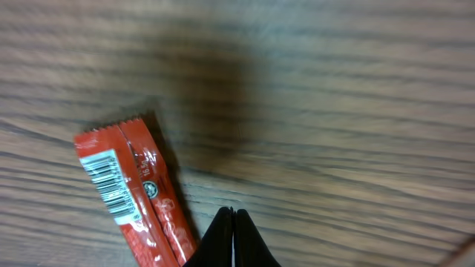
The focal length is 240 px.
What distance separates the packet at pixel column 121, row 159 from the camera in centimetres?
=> 9.3 cm
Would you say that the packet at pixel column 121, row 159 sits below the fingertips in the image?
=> no
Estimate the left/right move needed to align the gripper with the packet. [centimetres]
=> 4.4 cm to the left
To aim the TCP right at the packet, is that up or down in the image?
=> up
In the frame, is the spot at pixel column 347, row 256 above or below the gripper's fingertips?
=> below
